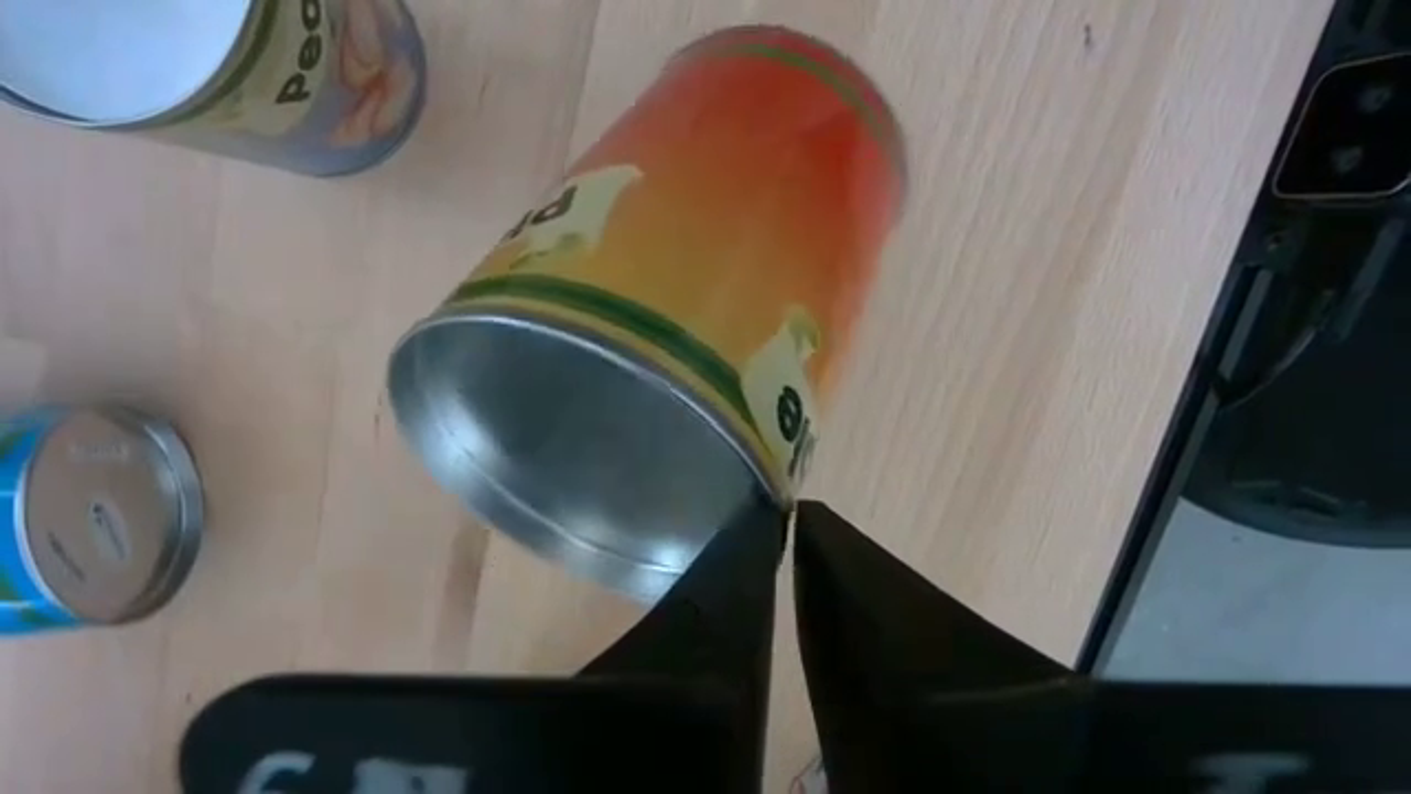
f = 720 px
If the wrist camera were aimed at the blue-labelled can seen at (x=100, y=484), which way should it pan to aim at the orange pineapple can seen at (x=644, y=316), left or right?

right

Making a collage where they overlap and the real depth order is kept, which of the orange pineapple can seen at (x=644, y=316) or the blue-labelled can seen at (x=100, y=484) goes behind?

the blue-labelled can

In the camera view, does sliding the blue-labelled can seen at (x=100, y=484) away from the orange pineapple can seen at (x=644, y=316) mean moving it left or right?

left

